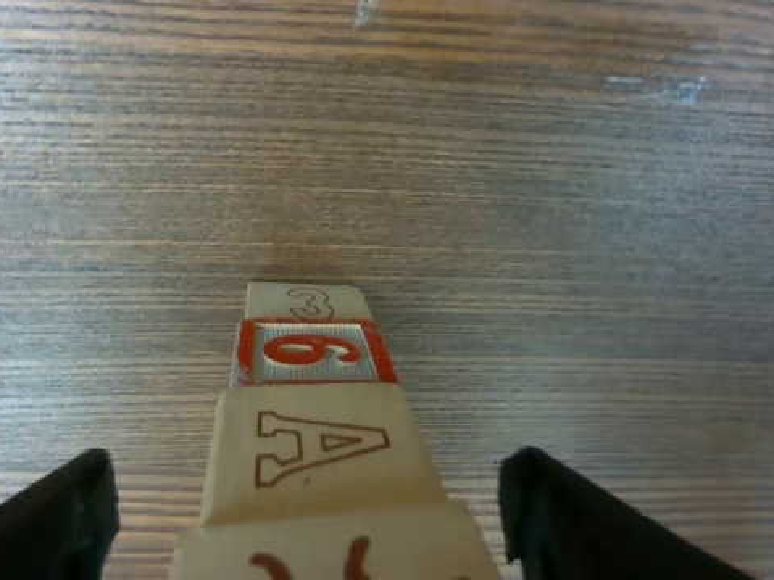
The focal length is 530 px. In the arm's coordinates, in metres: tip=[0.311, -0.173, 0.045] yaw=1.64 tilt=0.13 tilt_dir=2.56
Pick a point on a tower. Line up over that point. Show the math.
Tower: at (315, 443)
Where the gripper would land: (298, 340)
Offset right in the picture: about -0.001 m
Offset up in the picture: about 0.019 m (measured in the arm's xy plane; from this camera angle, the point appears below the landing spot)
Picture right, in the arm's axes = (cos(yaw), sin(yaw)) = (cos(1.64), sin(1.64)) = (-0.069, 0.998)
Picture up, in the arm's axes = (-sin(yaw), cos(yaw)) = (-0.998, -0.069)
Move = offset right * picture right + offset up * picture up = -0.001 * (-0.069, 0.998) + 0.019 * (-0.998, -0.069) = (-0.019, -0.002) m
Target = tip + move = (0.311, -0.173) + (-0.019, -0.002) = (0.292, -0.175) m
Length of the move = sqrt((-0.019)^2 + (-0.002)^2) = 0.019 m
Lined up before the move (within 0.02 m)? 0.019 < 0.02, so yes
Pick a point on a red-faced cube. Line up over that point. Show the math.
Red-faced cube: at (315, 350)
Where the gripper would land: (298, 340)
Offset right in the picture: about 0.001 m
Offset up in the picture: about 0.020 m
Picture right, in the arm's axes = (cos(yaw), sin(yaw)) = (cos(1.64), sin(1.64)) = (-0.069, 0.998)
Picture up, in the arm's axes = (-sin(yaw), cos(yaw)) = (-0.998, -0.069)
Move = offset right * picture right + offset up * picture up = 0.001 * (-0.069, 0.998) + 0.020 * (-0.998, -0.069) = (-0.020, 0.000) m
Target = tip + move = (0.311, -0.173) + (-0.020, 0.000) = (0.291, -0.173) m
Length of the move = sqrt((-0.020)^2 + 0.000^2) = 0.02000 m
Lined up before the move (within 0.02 m)? 0.02000 >= 0.02, so no
